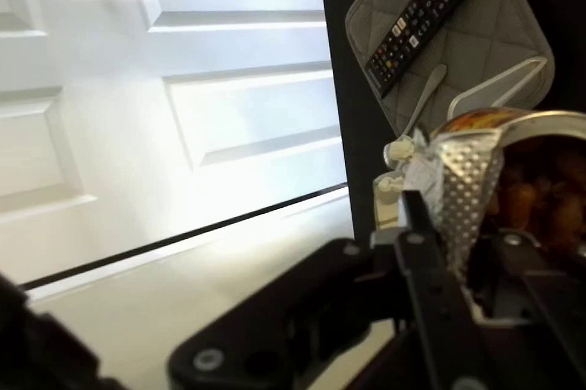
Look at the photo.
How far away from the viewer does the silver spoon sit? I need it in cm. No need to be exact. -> 45 centimetres.
